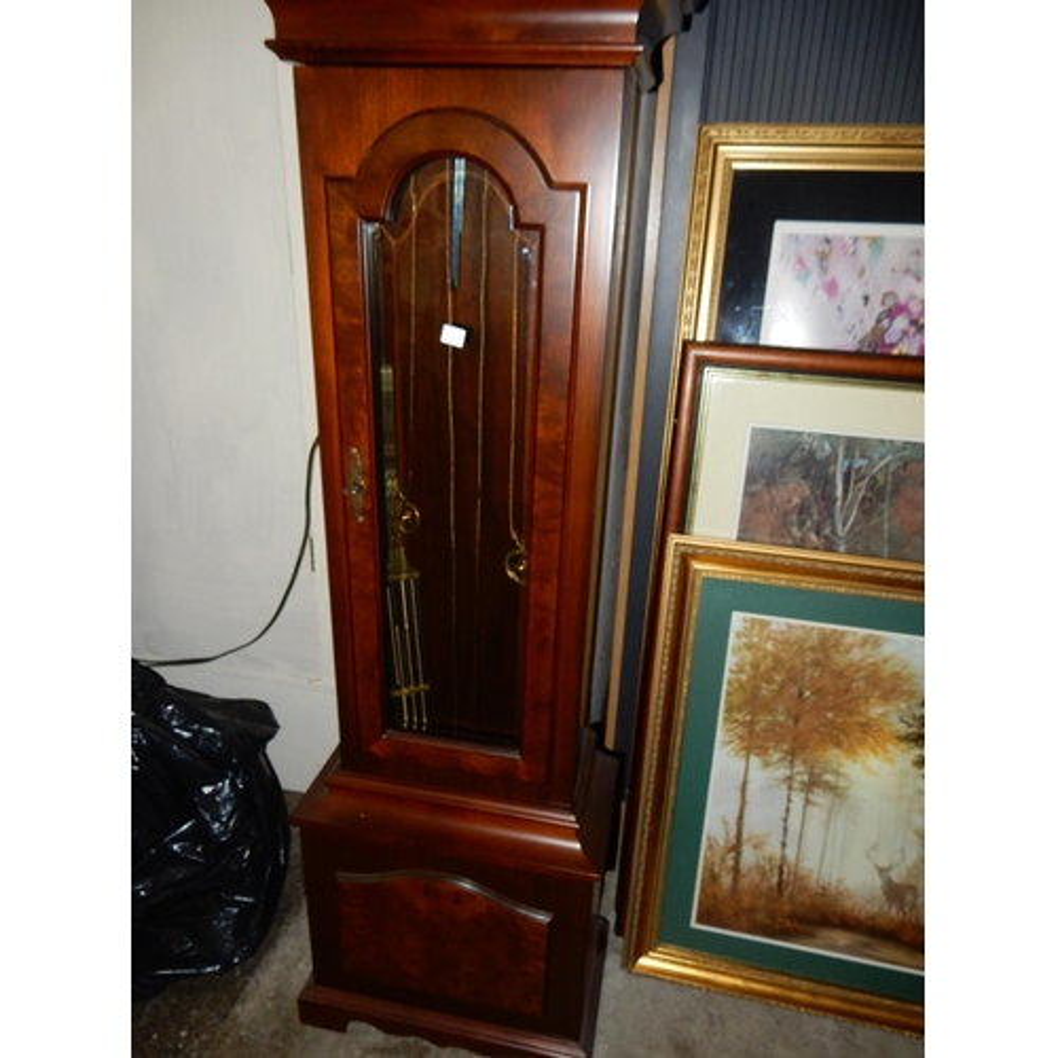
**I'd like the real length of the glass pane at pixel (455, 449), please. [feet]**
2.2 ft

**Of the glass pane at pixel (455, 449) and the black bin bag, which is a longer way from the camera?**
the black bin bag

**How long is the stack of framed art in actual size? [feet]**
3.9 ft

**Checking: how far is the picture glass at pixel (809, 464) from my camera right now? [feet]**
4.1 ft

